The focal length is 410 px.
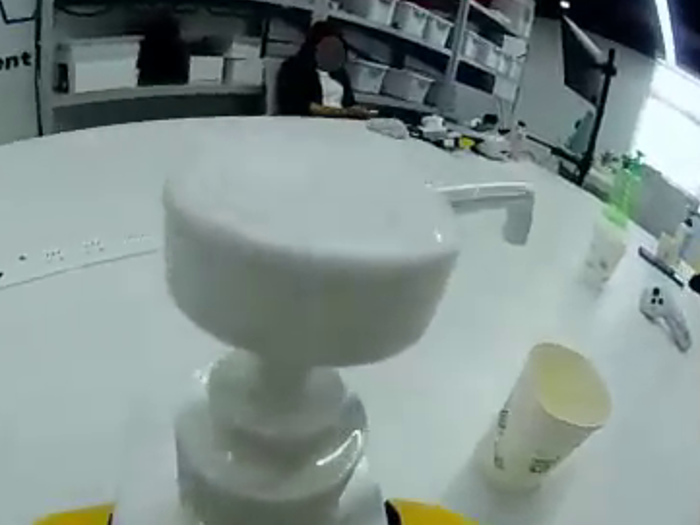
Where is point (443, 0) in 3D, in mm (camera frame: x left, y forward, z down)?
(-995, 3187, -2427)

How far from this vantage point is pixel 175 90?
2.04 meters

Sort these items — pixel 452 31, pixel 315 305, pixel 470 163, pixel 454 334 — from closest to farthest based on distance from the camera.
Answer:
1. pixel 315 305
2. pixel 454 334
3. pixel 470 163
4. pixel 452 31

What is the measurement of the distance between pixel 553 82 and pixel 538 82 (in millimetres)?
202

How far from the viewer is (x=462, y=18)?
3138 millimetres

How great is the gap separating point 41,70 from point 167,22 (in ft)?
3.33

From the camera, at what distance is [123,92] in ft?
5.95

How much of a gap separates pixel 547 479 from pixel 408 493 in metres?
0.12

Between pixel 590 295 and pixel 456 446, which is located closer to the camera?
pixel 456 446

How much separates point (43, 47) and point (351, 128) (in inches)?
60.34

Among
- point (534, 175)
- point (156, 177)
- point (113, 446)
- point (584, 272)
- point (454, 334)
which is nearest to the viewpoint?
point (113, 446)

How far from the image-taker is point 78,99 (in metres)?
1.66

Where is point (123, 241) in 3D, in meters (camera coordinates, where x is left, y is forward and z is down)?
(0.233, 0.382, -0.029)

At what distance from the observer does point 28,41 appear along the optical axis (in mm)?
1609

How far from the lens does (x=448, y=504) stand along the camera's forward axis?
0.22 m

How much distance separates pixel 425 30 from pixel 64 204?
3.36 metres

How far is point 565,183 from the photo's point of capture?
156.3cm

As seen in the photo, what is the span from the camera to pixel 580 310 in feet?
1.68

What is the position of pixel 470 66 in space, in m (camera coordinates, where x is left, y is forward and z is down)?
(-1.319, 3.777, -2.020)

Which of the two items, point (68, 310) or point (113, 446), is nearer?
point (113, 446)

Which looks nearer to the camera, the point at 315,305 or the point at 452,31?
the point at 315,305

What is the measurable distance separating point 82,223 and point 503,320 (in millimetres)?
485

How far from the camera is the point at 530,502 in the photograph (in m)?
0.23
